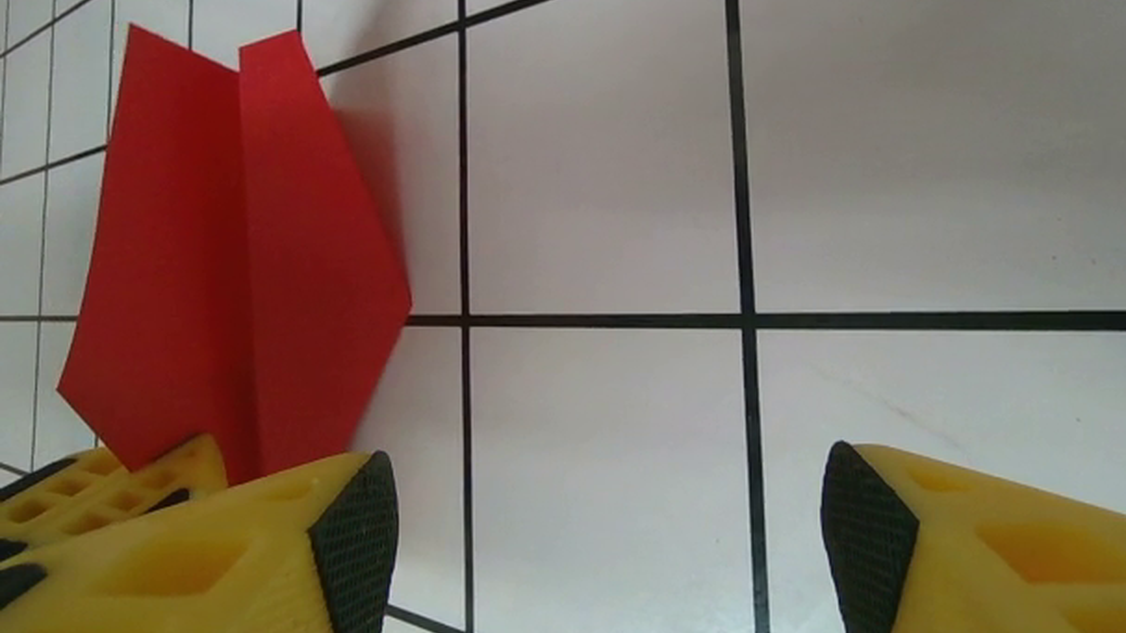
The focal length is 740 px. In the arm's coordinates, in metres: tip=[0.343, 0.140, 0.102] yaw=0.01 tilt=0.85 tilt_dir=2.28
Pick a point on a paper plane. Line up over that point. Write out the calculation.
Paper plane: at (243, 255)
Going straight down, the gripper lands at: (848, 414)
Gap right in the picture ≈ -0.180 m
Gap up in the picture ≈ 0.046 m
Picture right, in the arm's axes = (cos(yaw), sin(yaw)) = (cos(0.01), sin(0.01)) = (1.000, 0.010)
Picture up, in the arm's axes = (-sin(yaw), cos(yaw)) = (-0.010, 1.000)
Move = gap right · picture right + gap up · picture up = -0.180 · (1.000, 0.010) + 0.046 · (-0.010, 1.000) = (-0.180, 0.044) m
Target = tip + move = (0.343, 0.140) + (-0.180, 0.044) = (0.163, 0.184) m
Distance to move = √((-0.180)² + 0.044²) = 0.185 m
Lined up already (within 0.02 m)? 0.185 ≥ 0.02, so no
